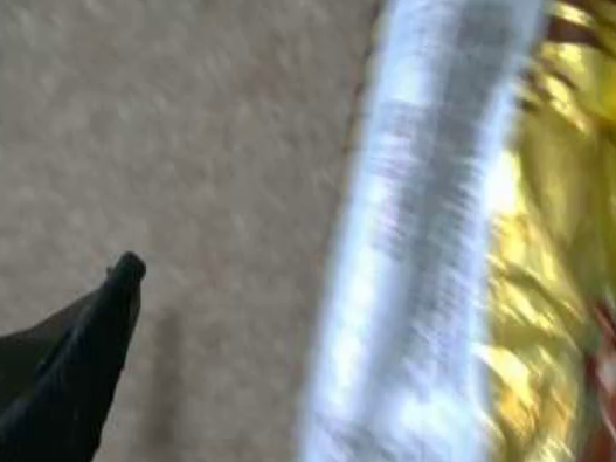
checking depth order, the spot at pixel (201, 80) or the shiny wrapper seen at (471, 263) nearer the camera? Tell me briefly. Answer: The shiny wrapper seen at (471, 263), it seems.
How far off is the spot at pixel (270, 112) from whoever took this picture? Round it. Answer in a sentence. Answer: It's about 15 cm away.
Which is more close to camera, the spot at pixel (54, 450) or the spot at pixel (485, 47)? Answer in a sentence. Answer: The spot at pixel (54, 450) is closer.
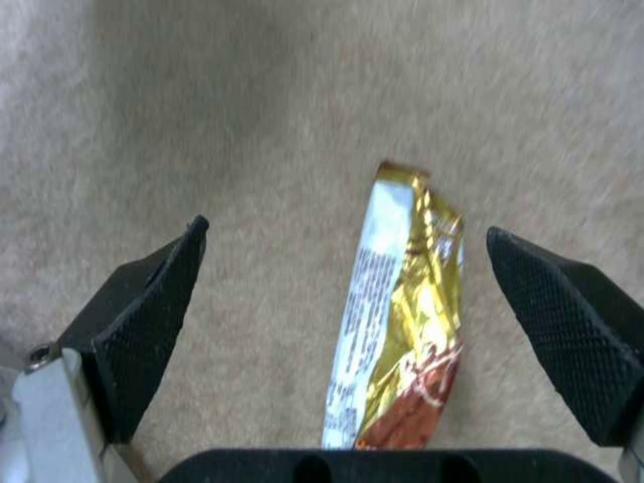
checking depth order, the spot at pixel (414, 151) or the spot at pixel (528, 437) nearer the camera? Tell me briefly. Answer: The spot at pixel (528, 437), it seems.
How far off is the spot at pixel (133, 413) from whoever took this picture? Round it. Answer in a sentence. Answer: It's about 8 cm away.
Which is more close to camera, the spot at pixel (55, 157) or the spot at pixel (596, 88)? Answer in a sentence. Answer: The spot at pixel (596, 88) is closer.
